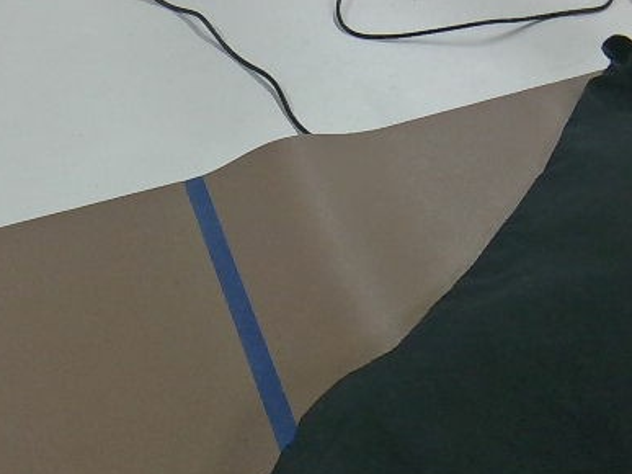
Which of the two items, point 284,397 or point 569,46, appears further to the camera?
point 569,46

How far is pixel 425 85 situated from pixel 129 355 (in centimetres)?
35.1

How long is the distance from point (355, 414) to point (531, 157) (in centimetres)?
18.1

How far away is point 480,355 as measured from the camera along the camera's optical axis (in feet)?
1.046

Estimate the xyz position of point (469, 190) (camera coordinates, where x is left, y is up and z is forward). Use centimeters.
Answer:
(-7.7, 2.3, 39.1)

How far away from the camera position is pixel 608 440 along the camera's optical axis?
309 millimetres

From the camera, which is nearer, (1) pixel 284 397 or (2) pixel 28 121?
(1) pixel 284 397

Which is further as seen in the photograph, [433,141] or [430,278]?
[433,141]

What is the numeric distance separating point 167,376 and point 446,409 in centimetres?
11.8

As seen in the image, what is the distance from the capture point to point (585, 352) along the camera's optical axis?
32.8 centimetres

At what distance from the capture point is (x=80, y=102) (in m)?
0.567

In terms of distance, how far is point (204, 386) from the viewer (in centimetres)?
32.0

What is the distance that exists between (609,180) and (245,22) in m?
0.348

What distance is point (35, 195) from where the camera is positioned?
1.678ft

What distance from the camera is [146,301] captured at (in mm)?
344

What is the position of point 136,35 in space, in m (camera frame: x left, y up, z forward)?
(0.144, 0.162, 0.615)

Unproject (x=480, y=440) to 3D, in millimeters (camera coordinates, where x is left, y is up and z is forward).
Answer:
(-65, -81, 301)

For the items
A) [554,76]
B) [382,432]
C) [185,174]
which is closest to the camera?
[382,432]

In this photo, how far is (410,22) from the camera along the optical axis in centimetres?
63.4

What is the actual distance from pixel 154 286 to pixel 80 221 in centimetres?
5.5

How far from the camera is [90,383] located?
12.54 inches

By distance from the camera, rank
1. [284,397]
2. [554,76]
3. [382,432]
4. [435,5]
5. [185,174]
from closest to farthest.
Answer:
[382,432], [284,397], [185,174], [554,76], [435,5]

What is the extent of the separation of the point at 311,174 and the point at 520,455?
170mm
